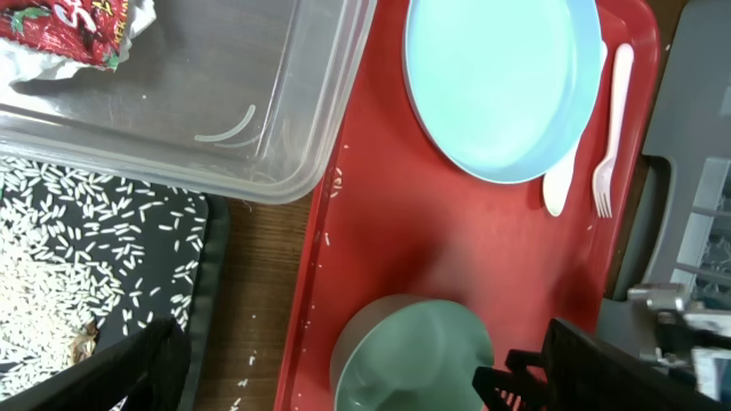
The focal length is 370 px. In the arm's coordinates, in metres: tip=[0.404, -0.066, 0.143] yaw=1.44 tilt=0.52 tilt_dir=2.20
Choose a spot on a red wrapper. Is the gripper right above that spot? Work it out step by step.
Red wrapper: pixel (74, 26)
Where the gripper would land: (270, 234)
Offset right in the image ≈ -0.087 m
Offset up in the image ≈ 0.103 m
Image right, in the arm's axes = (cos(yaw), sin(yaw)) = (cos(1.44), sin(1.44)) = (0.130, 0.991)
Image up, in the arm's axes = (-sin(yaw), cos(yaw)) = (-0.991, 0.130)
Move = offset right · image right + offset up · image up = -0.087 · (0.130, 0.991) + 0.103 · (-0.991, 0.130) = (-0.113, -0.073) m
Target = tip + move = (0.404, -0.066) + (-0.113, -0.073) = (0.291, -0.139) m
Length of the move = √((-0.113)² + (-0.073)²) = 0.135 m
Lined up (within 0.02 m)? 0.135 ≥ 0.02, so no
